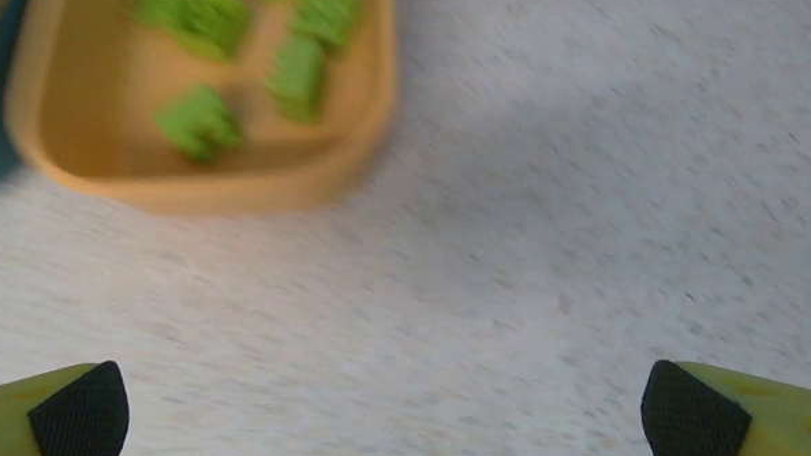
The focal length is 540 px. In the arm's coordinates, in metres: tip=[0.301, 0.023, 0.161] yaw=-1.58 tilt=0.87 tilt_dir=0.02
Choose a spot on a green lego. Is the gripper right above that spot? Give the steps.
Green lego: at (197, 122)
Going straight down, the gripper lands at: (395, 412)
Gap right in the picture ≈ -0.092 m
Gap up in the picture ≈ 0.128 m
Picture right, in the arm's axes = (cos(yaw), sin(yaw)) = (cos(-1.58), sin(-1.58)) = (-0.009, -1.000)
Picture up, in the arm's axes = (-sin(yaw), cos(yaw)) = (1.000, -0.009)
Move = gap right * picture right + gap up * picture up = -0.092 * (-0.009, -1.000) + 0.128 * (1.000, -0.009) = (0.129, 0.091) m
Target = tip + move = (0.301, 0.023) + (0.129, 0.091) = (0.430, 0.114) m
Distance to move = sqrt(0.129^2 + 0.091^2) = 0.158 m
Lined up (within 0.02 m)? 0.158 >= 0.02, so no
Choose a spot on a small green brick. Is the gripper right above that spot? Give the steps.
Small green brick: at (326, 15)
Going straight down, the gripper lands at: (395, 412)
Gap right in the picture ≈ -0.033 m
Gap up in the picture ≈ 0.198 m
Picture right, in the arm's axes = (cos(yaw), sin(yaw)) = (cos(-1.58), sin(-1.58)) = (-0.009, -1.000)
Picture up, in the arm's axes = (-sin(yaw), cos(yaw)) = (1.000, -0.009)
Move = gap right * picture right + gap up * picture up = -0.033 * (-0.009, -1.000) + 0.198 * (1.000, -0.009) = (0.198, 0.031) m
Target = tip + move = (0.301, 0.023) + (0.198, 0.031) = (0.499, 0.054) m
Distance to move = sqrt(0.198^2 + 0.031^2) = 0.200 m
Lined up (within 0.02 m)? 0.200 >= 0.02, so no
